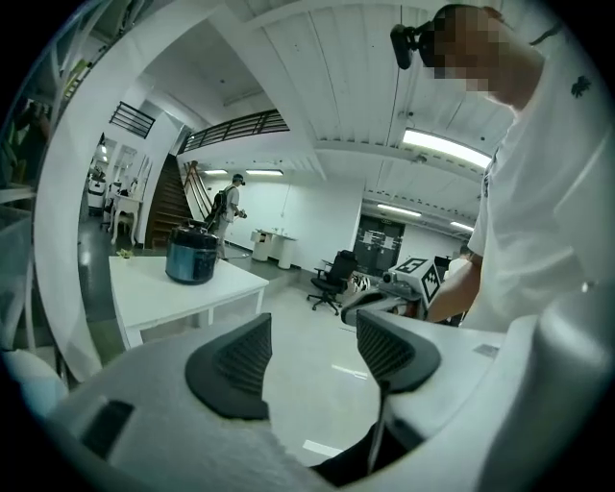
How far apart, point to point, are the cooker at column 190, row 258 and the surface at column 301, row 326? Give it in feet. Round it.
Looks like 5 ft.
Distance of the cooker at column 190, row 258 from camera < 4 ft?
yes
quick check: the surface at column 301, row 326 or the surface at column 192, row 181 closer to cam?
It's the surface at column 301, row 326.
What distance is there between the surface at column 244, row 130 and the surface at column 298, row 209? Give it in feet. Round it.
roughly 9 ft
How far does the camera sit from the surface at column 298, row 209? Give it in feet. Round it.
It's about 12 ft away.
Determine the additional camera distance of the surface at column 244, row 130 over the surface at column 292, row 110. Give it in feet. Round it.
The surface at column 244, row 130 is farther by 5 ft.
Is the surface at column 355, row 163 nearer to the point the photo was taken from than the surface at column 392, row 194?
yes
